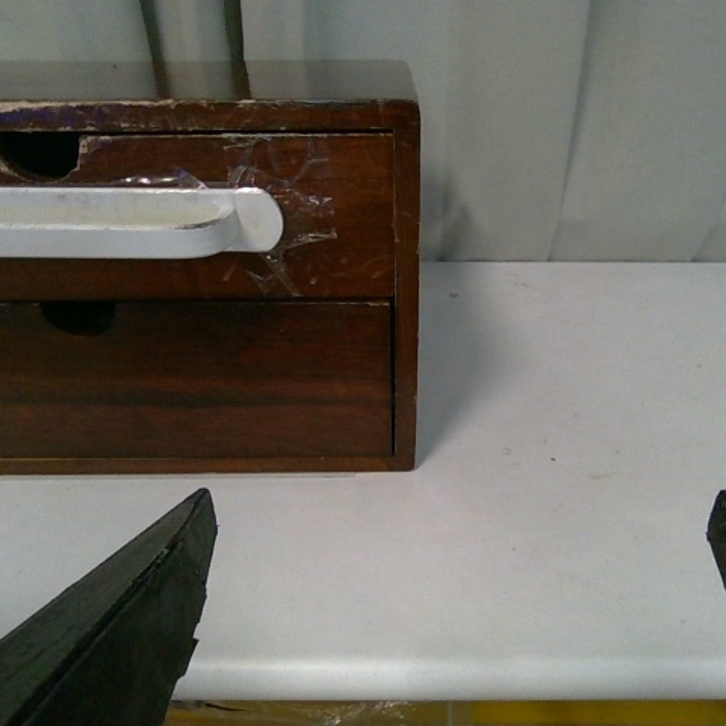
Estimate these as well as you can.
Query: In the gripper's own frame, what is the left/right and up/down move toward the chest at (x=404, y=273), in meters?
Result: 0.007 m to the left and 0.039 m down.
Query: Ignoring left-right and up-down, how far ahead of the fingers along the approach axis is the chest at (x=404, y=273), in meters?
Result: 0.210 m.
